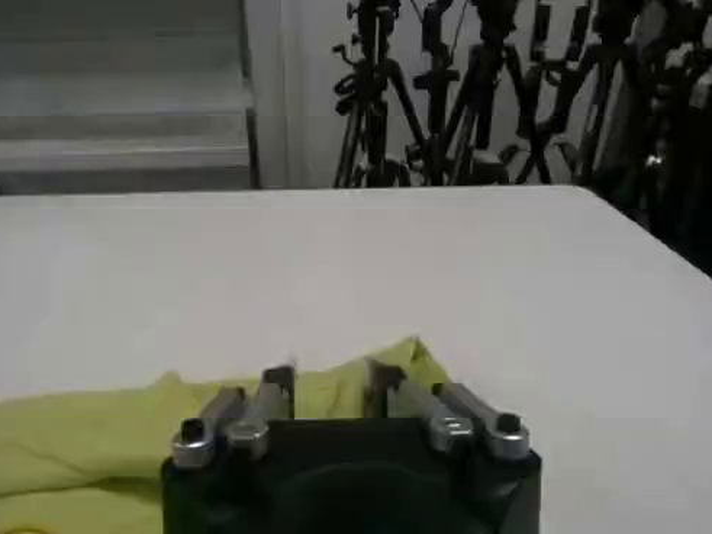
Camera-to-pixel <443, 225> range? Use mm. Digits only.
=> 491
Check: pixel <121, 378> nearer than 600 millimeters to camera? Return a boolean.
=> True
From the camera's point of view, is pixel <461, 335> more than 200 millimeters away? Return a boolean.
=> True
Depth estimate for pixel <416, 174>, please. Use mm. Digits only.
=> 1193
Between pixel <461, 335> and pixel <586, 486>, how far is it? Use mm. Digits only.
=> 122
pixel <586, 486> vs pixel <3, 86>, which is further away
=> pixel <3, 86>
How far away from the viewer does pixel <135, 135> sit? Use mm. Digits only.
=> 1141
